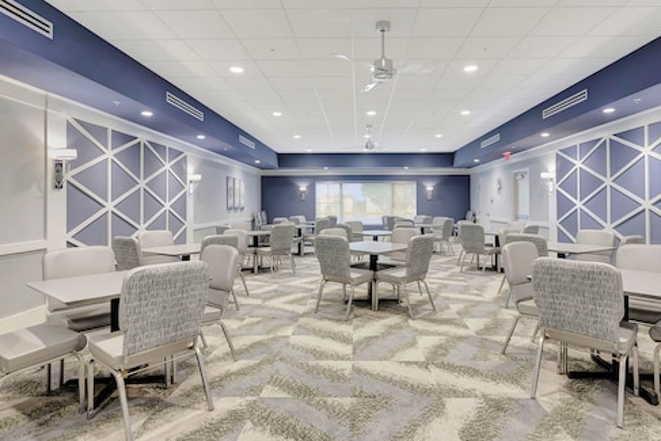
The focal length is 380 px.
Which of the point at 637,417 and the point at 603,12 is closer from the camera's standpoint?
the point at 637,417

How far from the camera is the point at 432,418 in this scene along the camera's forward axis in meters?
2.31

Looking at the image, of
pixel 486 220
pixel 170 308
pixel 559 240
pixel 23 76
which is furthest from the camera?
pixel 486 220

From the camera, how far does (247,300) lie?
524cm

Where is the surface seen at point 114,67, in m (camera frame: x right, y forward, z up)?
(-2.23, 4.05, 1.60)

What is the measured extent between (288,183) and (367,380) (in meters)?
11.0

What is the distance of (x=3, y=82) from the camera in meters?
3.95

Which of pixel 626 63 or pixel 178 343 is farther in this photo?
pixel 626 63

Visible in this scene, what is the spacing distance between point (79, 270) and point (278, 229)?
3.58m

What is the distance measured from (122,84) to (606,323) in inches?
190

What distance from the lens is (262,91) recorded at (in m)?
5.47

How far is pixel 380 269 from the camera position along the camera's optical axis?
198 inches

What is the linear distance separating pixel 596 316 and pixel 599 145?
515 centimetres

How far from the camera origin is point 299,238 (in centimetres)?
932

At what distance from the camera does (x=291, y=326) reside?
4.12 metres

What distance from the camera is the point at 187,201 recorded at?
8.15 m

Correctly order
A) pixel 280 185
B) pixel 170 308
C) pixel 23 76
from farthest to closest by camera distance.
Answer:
pixel 280 185 → pixel 23 76 → pixel 170 308

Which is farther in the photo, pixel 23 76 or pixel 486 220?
pixel 486 220

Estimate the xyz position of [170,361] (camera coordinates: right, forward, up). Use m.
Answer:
(-1.10, 2.75, -0.98)

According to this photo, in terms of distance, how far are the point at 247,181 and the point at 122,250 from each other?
7385 mm

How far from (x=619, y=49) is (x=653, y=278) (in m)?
2.56

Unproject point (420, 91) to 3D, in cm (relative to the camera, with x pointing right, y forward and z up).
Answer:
(131, 537, 188)

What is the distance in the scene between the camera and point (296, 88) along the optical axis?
5307 millimetres
